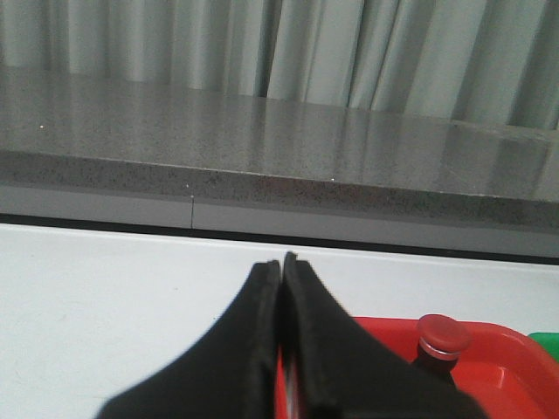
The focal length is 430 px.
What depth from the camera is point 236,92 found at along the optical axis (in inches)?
42.12

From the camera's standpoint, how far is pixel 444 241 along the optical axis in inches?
24.22

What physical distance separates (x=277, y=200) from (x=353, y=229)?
0.386ft

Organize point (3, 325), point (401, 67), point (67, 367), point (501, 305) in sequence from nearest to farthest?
point (67, 367), point (3, 325), point (501, 305), point (401, 67)

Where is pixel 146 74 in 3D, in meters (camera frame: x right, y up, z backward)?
(-0.321, 0.277, -1.033)

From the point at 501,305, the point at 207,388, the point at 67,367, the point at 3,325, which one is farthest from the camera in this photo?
the point at 501,305

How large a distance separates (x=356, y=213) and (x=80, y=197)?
1.180 feet

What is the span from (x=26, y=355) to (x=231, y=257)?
0.788ft

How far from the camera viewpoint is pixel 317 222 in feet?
1.925

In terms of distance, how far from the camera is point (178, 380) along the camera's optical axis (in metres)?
0.064

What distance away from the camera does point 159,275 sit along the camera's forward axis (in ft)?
1.582

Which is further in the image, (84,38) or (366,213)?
(84,38)

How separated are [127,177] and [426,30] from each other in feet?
2.593

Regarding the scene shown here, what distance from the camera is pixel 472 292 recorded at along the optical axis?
1.716 ft

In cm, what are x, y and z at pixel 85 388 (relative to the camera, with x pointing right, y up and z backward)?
(-14.9, -15.1, -32.9)

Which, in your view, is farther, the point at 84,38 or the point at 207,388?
the point at 84,38

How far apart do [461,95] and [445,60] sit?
0.109 metres

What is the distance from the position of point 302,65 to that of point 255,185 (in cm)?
55.8

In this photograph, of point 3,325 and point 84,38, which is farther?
point 84,38

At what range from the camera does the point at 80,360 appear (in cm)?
35.4

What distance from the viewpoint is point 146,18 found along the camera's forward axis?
3.215 feet

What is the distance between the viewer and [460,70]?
3.318ft

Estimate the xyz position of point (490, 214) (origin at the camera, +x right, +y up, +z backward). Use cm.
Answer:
(28.7, -3.3, -59.0)
